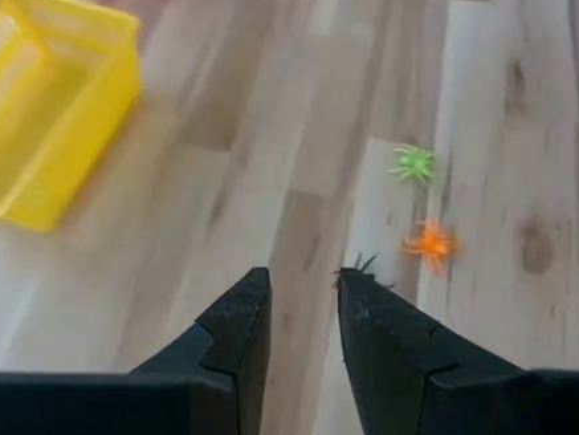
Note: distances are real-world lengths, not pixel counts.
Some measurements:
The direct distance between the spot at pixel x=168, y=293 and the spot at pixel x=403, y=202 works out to 15.5 centimetres.
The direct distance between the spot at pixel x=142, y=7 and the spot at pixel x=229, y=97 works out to 12.6 centimetres.
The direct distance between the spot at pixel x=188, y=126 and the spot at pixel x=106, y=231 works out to 9.2 centimetres.
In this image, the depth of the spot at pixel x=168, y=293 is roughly 25.3 centimetres.
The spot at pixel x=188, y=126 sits 30.1 centimetres from the camera.
